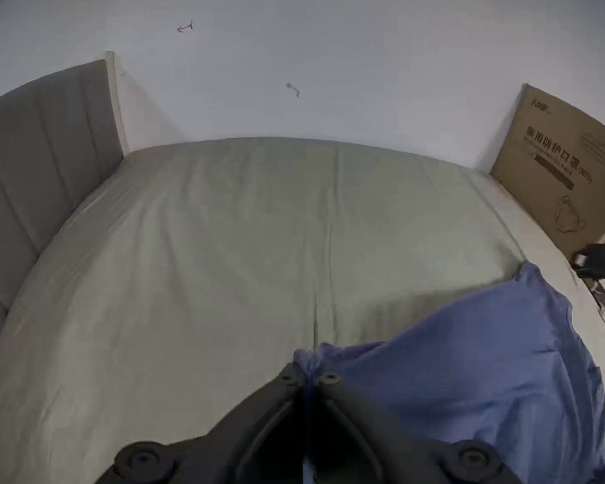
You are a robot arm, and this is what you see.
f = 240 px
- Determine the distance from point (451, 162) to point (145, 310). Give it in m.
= 1.09
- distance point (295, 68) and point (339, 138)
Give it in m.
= 0.28
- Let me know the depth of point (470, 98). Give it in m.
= 0.64
